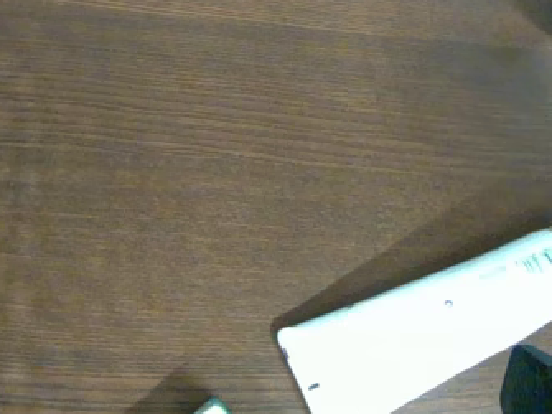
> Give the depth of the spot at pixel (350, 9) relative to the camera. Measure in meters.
I'd say 0.402 meters.
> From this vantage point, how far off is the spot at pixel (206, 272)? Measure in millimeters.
The depth is 348 millimeters.
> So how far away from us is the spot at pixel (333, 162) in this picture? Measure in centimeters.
Approximately 37.6 centimeters.
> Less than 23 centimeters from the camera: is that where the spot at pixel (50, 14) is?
no
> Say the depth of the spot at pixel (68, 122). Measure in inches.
Roughly 13.9 inches.
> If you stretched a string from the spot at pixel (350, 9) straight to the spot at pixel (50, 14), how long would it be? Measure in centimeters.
It's about 21.9 centimeters.
